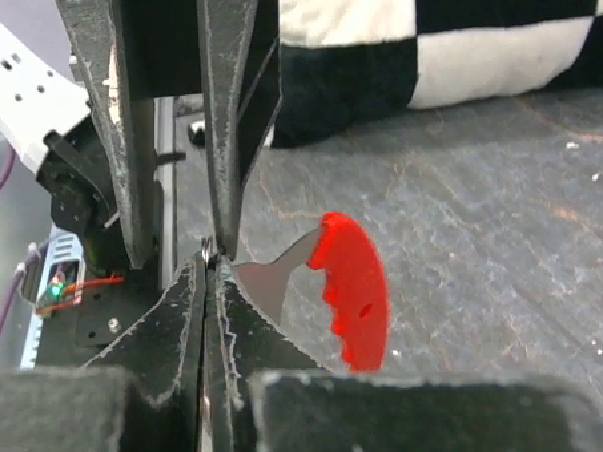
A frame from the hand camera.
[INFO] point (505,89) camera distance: 23.7 inches
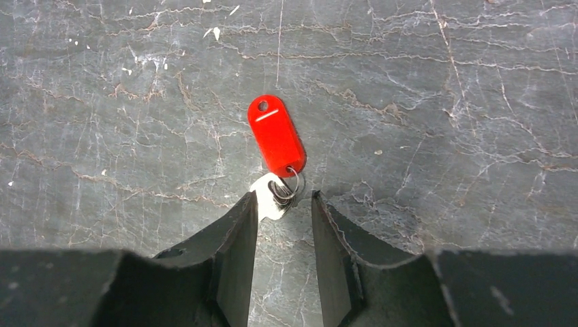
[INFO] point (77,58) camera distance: 8.8 inches
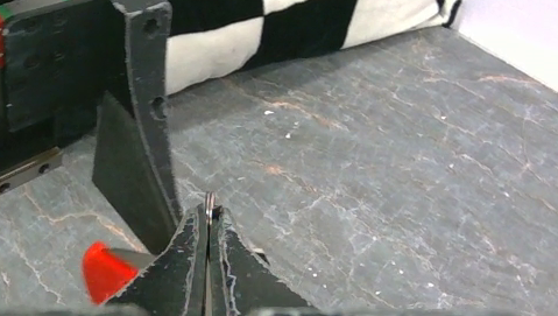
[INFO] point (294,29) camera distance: 24.5 inches
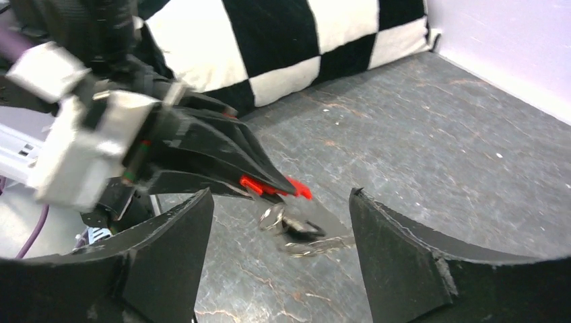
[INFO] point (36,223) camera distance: 21.2 inches
